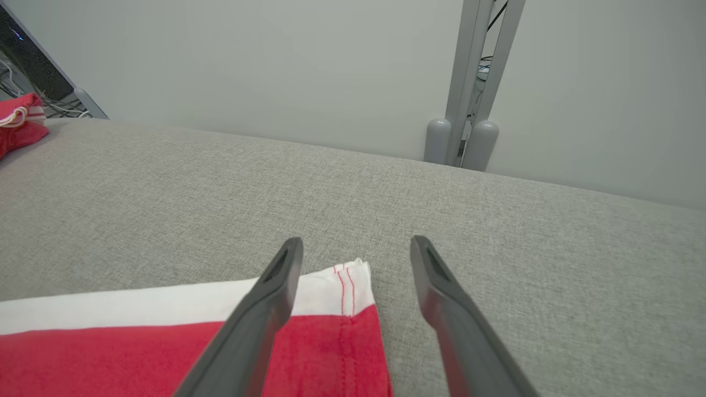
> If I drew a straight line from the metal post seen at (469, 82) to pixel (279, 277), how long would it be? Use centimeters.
42.2cm
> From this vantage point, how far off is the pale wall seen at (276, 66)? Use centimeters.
44.5cm
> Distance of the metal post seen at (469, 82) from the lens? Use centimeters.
39.1cm
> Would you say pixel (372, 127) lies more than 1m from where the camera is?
no
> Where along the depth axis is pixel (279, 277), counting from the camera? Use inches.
3.3in
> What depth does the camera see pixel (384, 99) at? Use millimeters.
455mm
